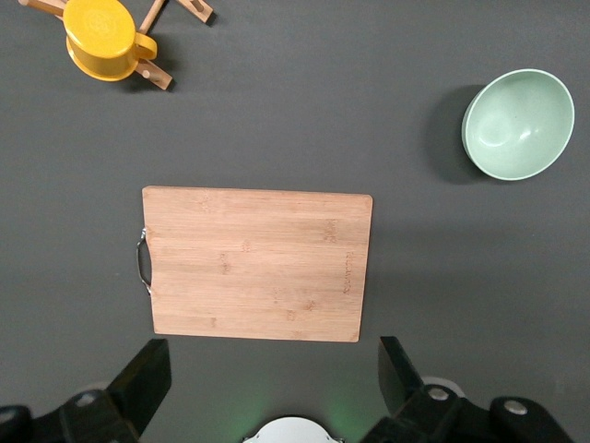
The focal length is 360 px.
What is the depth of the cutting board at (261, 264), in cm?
54.3
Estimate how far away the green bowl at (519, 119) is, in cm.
46.6
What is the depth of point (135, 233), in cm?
54.1
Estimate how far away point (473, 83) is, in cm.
48.1
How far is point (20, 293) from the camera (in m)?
0.569
